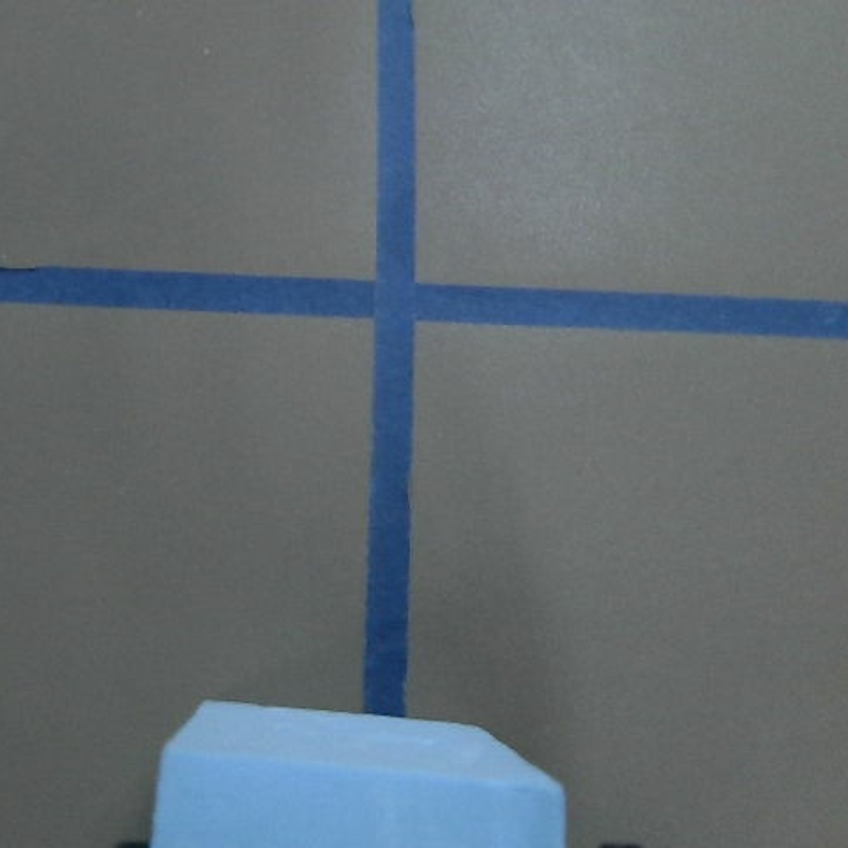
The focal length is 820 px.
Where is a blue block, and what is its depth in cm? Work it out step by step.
Location: (253, 776)
Edges: (161, 774), (545, 774)
Size in the image = 545 − 161 = 384 px
Real size ≈ 6.2 cm
Distance from the camera = focal length × real size ÷ size in the image = 820 × 6.2 ÷ 384 = 13.2 cm
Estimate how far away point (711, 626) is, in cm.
19.5
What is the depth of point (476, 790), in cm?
12.8
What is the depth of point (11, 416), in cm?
19.9
